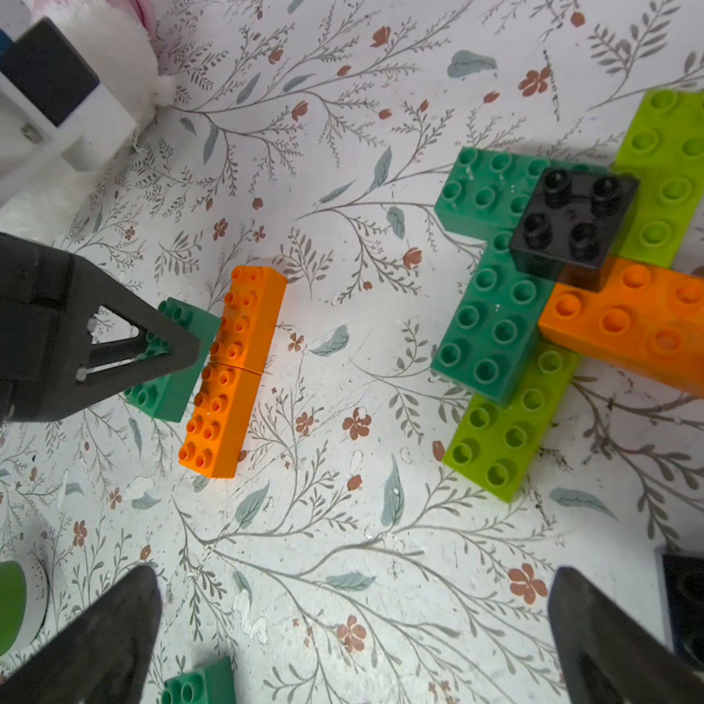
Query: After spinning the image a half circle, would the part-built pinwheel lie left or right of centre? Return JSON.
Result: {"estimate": "left"}
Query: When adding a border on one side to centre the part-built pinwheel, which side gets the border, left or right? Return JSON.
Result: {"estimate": "right"}
